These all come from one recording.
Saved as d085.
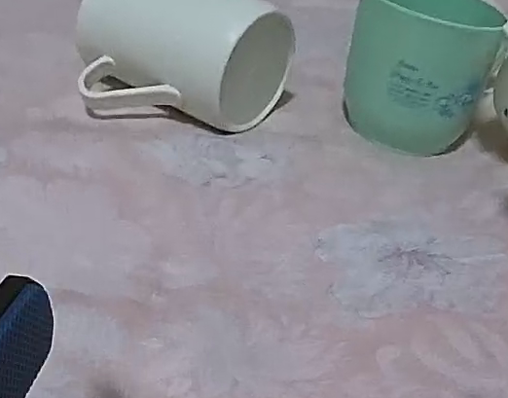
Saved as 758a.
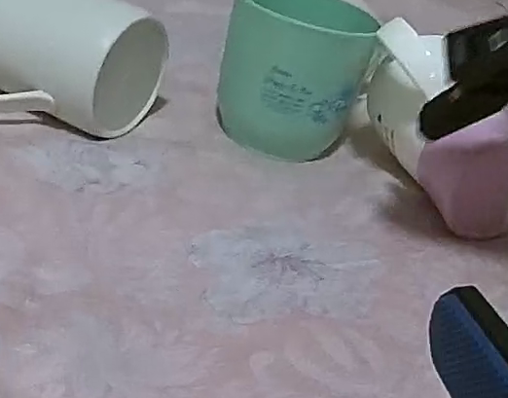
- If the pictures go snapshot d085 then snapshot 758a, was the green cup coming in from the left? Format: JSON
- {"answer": "no"}
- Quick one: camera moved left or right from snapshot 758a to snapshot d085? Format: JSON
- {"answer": "left"}
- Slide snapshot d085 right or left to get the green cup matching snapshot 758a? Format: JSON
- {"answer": "left"}
